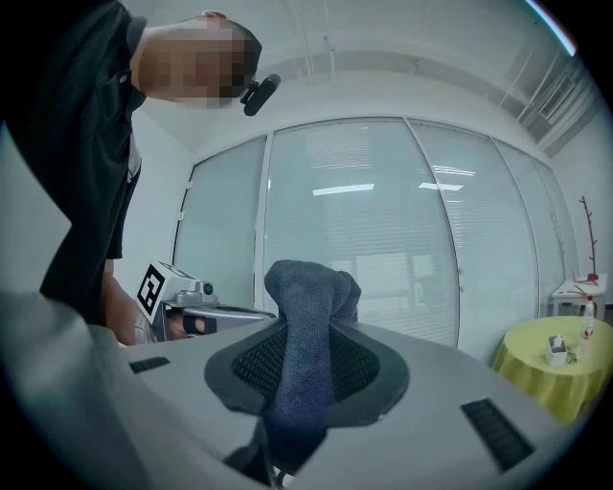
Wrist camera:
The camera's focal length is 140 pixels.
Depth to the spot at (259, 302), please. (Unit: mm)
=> The range from the camera to the spot at (259, 302) is 736 millimeters.
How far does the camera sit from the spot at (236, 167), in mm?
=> The range from the camera to the spot at (236, 167) is 1008 millimeters.
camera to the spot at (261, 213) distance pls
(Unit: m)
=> Seen from the camera, the spot at (261, 213) lies at a depth of 0.848 meters.
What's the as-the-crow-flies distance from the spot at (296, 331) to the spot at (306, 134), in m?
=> The vector from the spot at (296, 331) to the spot at (306, 134) has a length of 1.235 meters.
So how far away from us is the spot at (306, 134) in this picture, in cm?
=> The spot at (306, 134) has a depth from the camera of 93.8 centimeters.
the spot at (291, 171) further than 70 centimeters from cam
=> yes
